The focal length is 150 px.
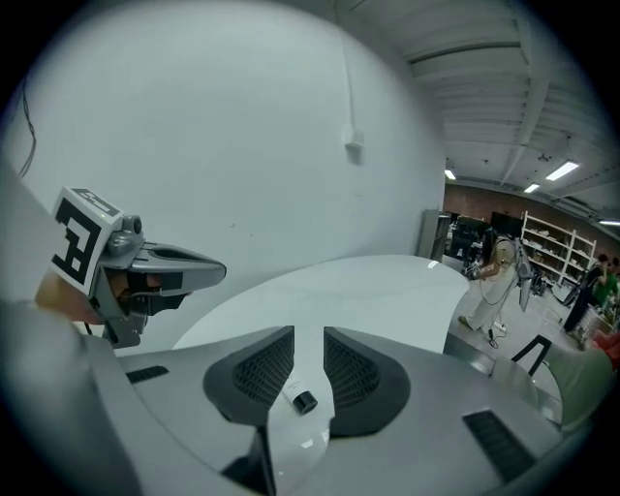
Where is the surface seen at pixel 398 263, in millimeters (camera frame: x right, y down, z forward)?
(481, 47, 697)

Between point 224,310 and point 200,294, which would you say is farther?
point 200,294

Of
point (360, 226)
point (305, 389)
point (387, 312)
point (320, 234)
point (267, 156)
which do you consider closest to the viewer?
point (305, 389)

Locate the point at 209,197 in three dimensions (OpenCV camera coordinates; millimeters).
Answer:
(-298, -175, 385)

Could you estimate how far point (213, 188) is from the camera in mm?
383

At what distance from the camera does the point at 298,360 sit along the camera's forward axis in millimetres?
254

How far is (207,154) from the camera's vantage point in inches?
13.38

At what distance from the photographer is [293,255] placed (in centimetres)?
59.9

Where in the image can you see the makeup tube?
[303, 400]

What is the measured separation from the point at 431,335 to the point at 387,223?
0.76 meters

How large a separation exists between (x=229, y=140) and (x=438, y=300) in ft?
2.84

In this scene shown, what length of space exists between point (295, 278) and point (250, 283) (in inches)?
6.95

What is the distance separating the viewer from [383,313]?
372mm

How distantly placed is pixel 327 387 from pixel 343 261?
568mm

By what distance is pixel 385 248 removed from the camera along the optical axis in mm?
952

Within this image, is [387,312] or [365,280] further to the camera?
[365,280]

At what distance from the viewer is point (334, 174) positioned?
1.911 ft

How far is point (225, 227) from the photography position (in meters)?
0.44
